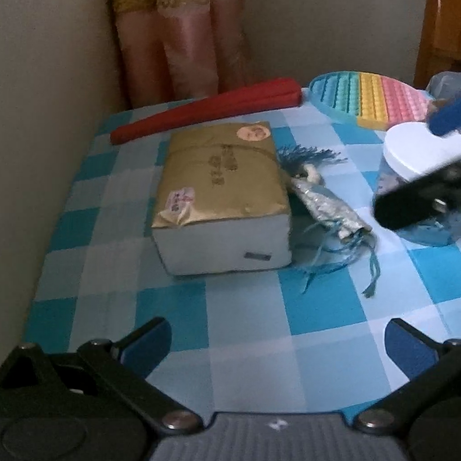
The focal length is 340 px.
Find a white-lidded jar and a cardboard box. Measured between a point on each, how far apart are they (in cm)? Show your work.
White-lidded jar: pixel (412, 153), depth ≈ 24.5 cm
Cardboard box: pixel (223, 214), depth ≈ 21.1 cm
Gap in the image plane ≈ 15.1 cm
Depth gap = 24.5 - 21.1 = 3.4 cm
Distance = √(gap in the image plane² + depth gap²) = √(15.1² + 3.4²) = 15.5 cm
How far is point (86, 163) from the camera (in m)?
0.37
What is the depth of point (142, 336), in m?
0.11
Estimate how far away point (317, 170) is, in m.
0.34
